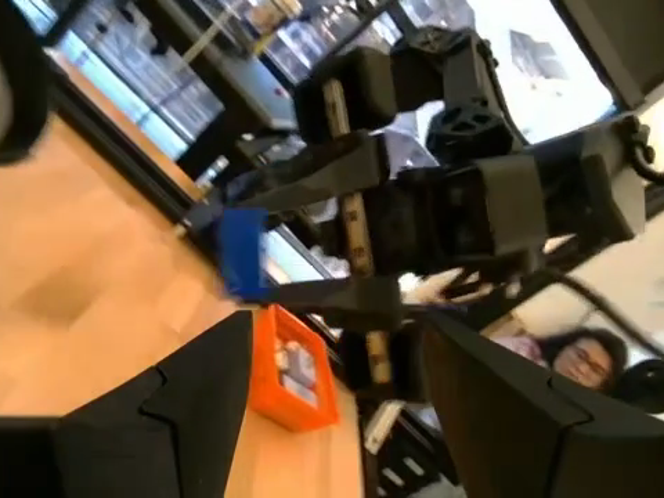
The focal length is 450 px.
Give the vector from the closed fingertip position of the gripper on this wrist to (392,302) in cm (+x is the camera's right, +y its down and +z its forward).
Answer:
(2.9, 0.6, 11.7)

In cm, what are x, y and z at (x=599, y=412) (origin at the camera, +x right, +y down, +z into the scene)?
(3.6, 2.2, 6.4)

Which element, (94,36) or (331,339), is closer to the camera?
(331,339)

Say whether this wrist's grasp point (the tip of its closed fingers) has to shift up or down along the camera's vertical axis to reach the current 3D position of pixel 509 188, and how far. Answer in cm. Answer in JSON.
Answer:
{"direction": "up", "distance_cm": 4.8}

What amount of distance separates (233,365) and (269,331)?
49.6cm

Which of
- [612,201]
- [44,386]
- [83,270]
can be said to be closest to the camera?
[612,201]

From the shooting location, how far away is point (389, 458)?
81.4 centimetres

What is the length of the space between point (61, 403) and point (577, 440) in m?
0.373

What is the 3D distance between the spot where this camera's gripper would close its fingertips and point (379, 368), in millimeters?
153

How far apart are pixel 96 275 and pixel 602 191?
1.448 ft

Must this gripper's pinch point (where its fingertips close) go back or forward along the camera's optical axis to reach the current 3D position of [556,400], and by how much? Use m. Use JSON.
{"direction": "back", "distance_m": 0.043}

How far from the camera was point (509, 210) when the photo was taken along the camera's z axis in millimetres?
217

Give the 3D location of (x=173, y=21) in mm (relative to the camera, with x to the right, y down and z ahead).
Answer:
(-345, -496, 948)

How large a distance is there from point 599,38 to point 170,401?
12.256 feet

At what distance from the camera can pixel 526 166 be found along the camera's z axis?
0.734 feet

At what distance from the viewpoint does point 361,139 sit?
227 millimetres

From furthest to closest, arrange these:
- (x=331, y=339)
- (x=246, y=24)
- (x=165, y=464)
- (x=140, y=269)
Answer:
(x=246, y=24) > (x=331, y=339) > (x=140, y=269) > (x=165, y=464)

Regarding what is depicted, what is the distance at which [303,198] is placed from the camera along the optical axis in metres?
0.215

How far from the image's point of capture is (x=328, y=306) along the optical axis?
221mm

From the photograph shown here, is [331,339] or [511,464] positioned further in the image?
[331,339]

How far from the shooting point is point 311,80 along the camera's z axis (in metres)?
0.258

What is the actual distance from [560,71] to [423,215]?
350.7 centimetres

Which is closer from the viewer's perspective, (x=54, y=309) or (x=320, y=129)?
(x=320, y=129)

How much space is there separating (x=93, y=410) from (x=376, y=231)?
0.665 ft

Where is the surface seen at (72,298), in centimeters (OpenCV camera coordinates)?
(-24.6, 4.7, 40.4)

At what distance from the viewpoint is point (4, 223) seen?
39.2 centimetres

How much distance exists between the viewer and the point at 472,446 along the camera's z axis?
0.083 metres
